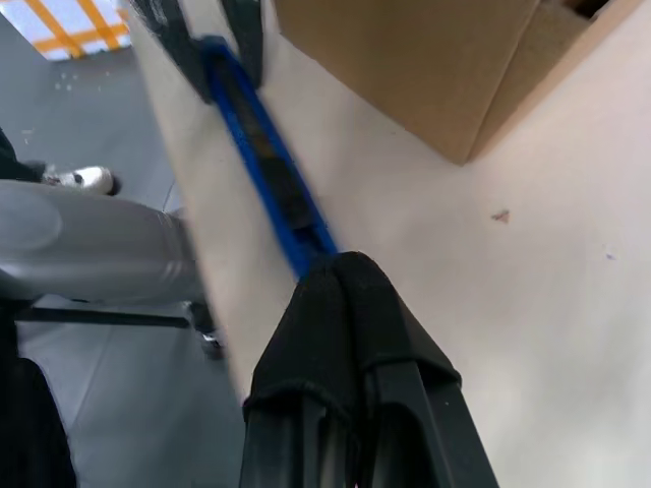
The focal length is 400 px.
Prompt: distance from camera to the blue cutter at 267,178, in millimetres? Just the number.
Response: 142

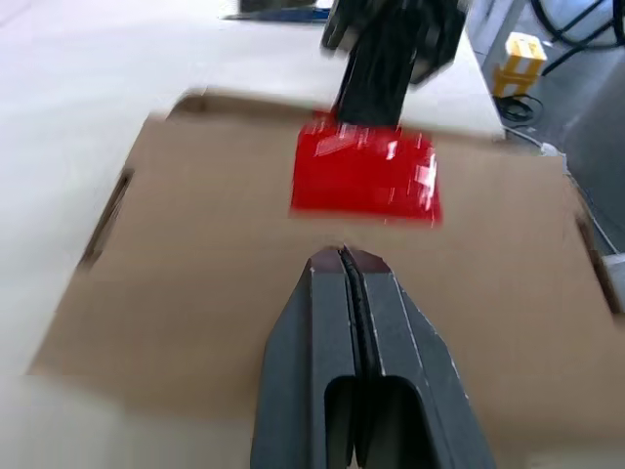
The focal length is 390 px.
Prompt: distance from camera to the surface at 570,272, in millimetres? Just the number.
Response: 110

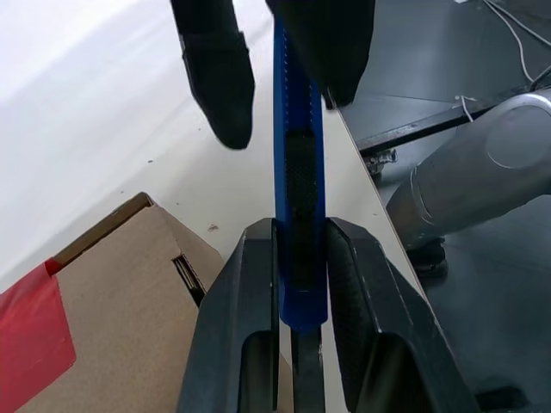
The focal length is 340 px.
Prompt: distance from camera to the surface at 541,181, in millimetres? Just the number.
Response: 310

